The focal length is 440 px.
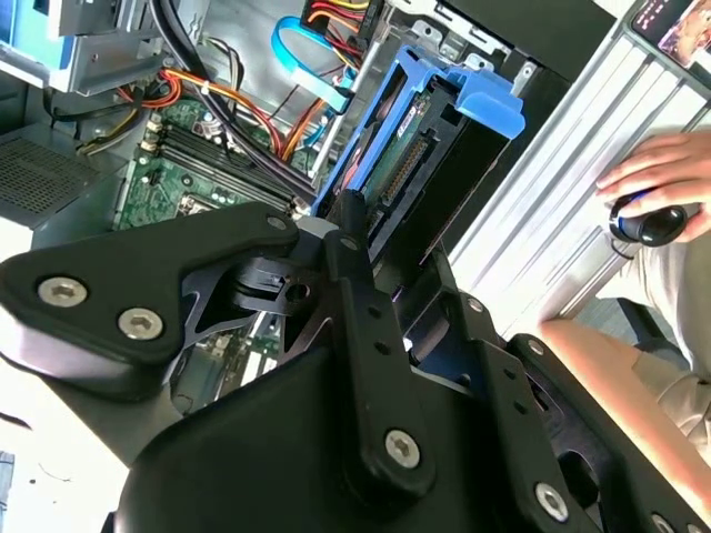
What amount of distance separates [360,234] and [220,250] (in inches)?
1.93

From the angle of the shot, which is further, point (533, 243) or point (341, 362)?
point (533, 243)

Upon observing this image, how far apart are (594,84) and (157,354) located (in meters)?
0.454

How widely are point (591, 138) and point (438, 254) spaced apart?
14.37 inches

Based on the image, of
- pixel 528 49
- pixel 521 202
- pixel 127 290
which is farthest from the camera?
pixel 521 202

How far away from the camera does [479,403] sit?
0.291 feet

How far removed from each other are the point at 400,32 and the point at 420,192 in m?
0.154

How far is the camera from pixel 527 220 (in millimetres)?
468

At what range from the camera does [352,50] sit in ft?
0.935

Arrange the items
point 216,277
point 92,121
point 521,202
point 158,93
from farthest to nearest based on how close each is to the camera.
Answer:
1. point 521,202
2. point 92,121
3. point 158,93
4. point 216,277

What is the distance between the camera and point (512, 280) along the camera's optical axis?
507mm

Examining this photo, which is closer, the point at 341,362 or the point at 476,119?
the point at 341,362

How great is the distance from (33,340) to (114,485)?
0.076 ft

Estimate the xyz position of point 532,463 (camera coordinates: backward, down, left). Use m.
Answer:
(-0.073, 0.033, -0.030)

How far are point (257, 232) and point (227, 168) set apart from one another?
0.341 metres

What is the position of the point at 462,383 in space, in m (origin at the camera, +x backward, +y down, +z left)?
(-0.101, 0.028, -0.025)

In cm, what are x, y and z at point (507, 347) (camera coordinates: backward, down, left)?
(-11.8, 2.2, -4.1)

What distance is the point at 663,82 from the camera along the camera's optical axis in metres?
0.398

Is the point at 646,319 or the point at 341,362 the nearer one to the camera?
the point at 341,362

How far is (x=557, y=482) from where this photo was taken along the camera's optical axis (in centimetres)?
7.2

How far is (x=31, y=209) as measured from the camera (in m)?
0.314

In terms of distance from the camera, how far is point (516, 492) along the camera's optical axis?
0.067 metres

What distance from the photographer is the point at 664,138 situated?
1.341 feet
